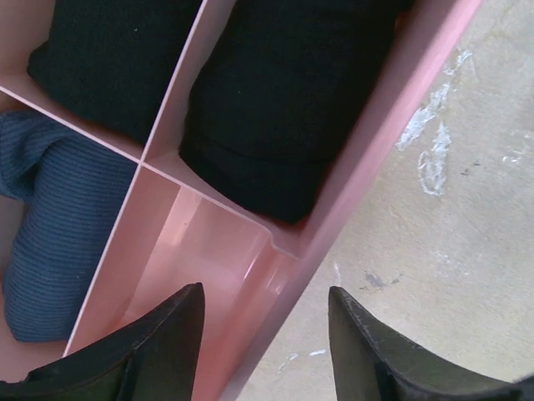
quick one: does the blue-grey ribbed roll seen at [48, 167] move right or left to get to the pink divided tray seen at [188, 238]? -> right
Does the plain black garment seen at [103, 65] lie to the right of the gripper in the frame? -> no
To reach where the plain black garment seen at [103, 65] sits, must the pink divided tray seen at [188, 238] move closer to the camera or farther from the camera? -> closer
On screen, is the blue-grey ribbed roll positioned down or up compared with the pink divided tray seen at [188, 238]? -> up
